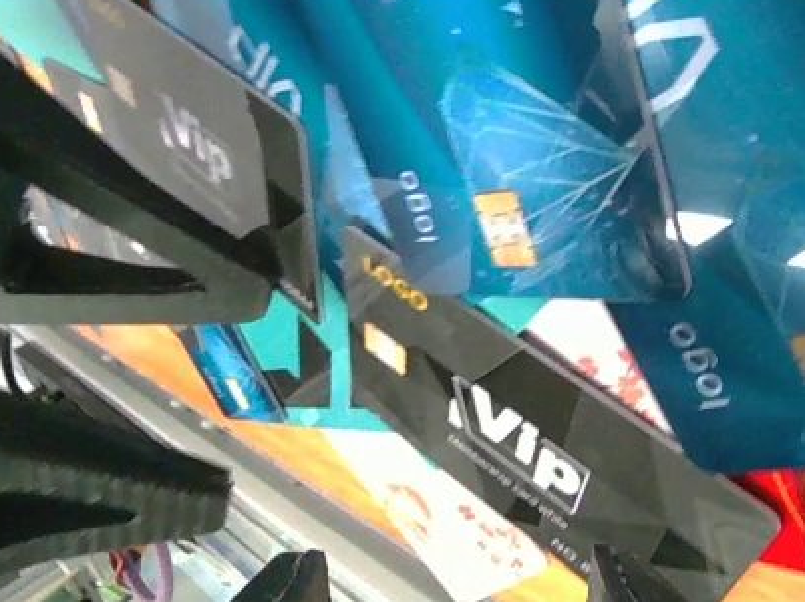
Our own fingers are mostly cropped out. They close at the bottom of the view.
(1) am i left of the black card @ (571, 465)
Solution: yes
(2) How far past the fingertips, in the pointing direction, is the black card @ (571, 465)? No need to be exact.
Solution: 4 centimeters
